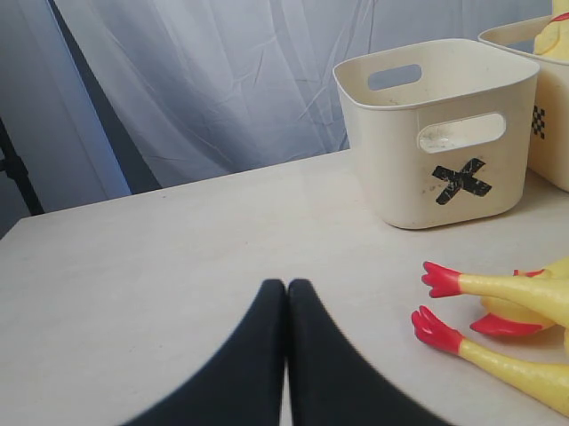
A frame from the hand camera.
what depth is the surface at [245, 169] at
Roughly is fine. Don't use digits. Nine hundred twenty-two millimetres.
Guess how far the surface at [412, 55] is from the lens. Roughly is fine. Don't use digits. Six hundred millimetres.
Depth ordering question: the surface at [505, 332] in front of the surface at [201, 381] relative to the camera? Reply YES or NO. NO.
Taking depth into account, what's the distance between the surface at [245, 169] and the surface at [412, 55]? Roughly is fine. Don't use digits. Four hundred thirty-four millimetres.
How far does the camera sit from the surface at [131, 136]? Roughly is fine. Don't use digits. Nine hundred forty-five millimetres.
